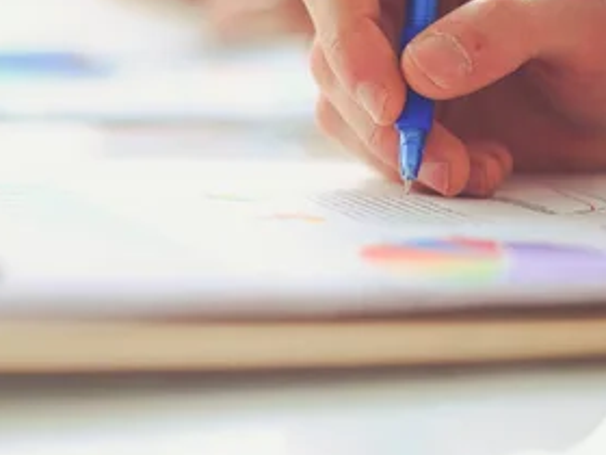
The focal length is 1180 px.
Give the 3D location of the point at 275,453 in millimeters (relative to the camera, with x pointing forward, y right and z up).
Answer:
(261, -6, -50)

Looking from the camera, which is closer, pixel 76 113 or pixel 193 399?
pixel 193 399

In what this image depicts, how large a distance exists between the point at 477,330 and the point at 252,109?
18.1 inches

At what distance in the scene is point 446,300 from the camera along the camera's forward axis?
0.30 meters

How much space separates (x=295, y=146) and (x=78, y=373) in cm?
34

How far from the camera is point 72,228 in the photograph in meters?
0.34

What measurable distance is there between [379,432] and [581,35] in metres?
0.25

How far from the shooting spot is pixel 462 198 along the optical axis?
44 centimetres

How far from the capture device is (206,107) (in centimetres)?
74

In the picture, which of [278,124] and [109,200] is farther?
[278,124]

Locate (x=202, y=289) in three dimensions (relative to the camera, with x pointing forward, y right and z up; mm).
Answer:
(284, -24, -15)

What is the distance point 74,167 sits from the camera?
466 millimetres

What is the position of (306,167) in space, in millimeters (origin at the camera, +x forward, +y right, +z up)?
(505, 1, 25)

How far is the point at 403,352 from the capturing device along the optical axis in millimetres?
296

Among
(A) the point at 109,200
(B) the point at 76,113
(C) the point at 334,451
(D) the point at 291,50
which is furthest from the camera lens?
(D) the point at 291,50

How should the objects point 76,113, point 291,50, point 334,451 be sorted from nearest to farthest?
1. point 334,451
2. point 76,113
3. point 291,50

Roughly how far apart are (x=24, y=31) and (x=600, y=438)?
948 mm

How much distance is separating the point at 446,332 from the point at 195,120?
0.42 meters

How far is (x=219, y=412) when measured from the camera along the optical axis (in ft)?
0.90

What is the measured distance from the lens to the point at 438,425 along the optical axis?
0.91 feet

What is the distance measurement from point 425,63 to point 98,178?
128 millimetres

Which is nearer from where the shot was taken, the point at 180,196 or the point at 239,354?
the point at 239,354

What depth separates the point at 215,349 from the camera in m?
0.28
